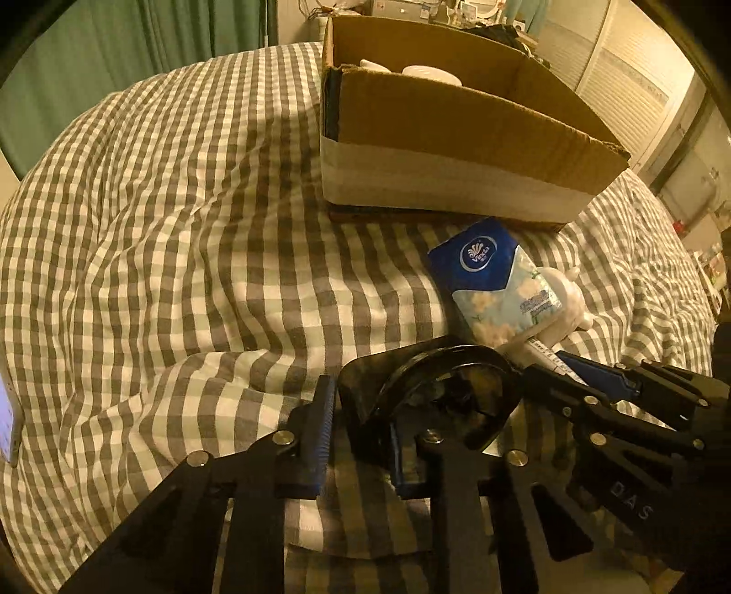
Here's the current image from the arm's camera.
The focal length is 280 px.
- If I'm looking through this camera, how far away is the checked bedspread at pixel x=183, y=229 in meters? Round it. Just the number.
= 0.17
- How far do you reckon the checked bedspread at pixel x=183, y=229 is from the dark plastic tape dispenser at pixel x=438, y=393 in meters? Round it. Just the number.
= 0.20
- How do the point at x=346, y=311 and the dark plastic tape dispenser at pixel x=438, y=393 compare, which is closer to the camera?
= dark plastic tape dispenser at pixel x=438, y=393
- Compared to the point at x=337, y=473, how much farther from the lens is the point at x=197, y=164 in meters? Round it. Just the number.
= 0.10
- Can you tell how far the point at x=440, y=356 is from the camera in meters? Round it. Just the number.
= 0.09
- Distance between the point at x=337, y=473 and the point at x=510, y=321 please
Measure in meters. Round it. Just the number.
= 0.11
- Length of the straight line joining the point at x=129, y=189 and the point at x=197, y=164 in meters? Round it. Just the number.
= 0.07
